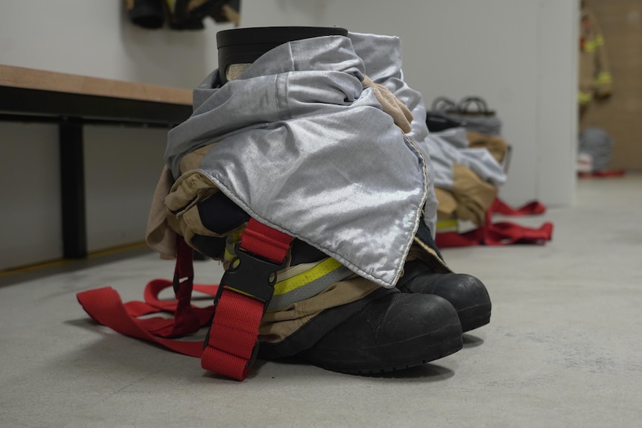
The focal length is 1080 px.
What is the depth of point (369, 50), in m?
1.494
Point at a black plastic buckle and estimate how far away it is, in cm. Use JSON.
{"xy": [251, 276], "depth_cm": 127.6}
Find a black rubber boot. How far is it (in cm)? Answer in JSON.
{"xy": [389, 336], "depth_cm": 126.1}
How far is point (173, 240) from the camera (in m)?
1.458
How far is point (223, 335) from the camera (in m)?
1.278
